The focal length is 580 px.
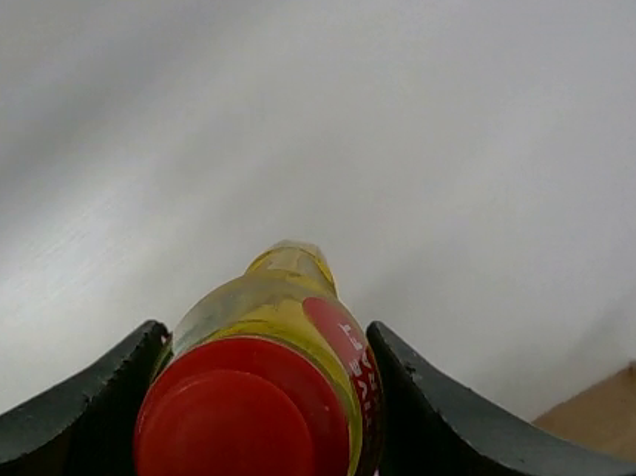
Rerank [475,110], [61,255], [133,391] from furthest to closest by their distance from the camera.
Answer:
[475,110] > [61,255] > [133,391]

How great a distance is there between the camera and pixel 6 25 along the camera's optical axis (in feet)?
1.640

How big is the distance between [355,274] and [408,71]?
180 mm

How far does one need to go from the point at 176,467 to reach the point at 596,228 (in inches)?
18.08

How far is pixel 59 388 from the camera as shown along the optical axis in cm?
9.7

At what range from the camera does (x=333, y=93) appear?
1.615 feet

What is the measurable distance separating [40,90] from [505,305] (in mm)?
424

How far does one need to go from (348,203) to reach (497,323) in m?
0.148

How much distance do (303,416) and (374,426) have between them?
0.095ft

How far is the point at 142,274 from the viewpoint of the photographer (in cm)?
45.3

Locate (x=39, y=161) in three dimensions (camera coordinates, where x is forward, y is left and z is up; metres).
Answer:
(0.472, 0.234, 0.064)

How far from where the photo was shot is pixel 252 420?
0.083 m

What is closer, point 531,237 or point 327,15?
point 531,237

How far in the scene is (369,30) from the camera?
507mm

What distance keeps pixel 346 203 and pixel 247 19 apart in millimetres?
186

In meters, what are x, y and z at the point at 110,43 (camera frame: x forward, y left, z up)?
(0.498, 0.182, 0.170)

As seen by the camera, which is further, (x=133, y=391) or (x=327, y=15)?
(x=327, y=15)

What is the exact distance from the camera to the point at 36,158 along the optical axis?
0.472 meters

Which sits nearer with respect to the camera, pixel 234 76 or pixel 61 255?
pixel 61 255

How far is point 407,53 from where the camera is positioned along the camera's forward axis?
502 millimetres

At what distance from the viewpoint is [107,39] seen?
19.64 inches

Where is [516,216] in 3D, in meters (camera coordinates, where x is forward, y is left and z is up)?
(0.472, -0.158, 0.017)

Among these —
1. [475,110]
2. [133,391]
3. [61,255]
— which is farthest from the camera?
[475,110]
